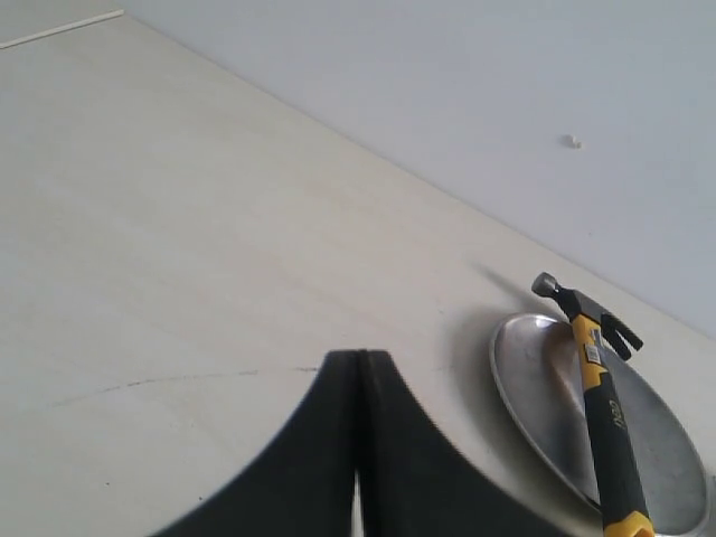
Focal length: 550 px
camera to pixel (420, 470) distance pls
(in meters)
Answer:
0.073 m
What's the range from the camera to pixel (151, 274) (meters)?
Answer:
0.358 m
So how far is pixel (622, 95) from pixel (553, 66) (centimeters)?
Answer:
7.5 cm
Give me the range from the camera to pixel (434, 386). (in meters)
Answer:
0.396 m
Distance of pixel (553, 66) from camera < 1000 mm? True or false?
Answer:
true
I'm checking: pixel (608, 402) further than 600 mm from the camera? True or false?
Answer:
false
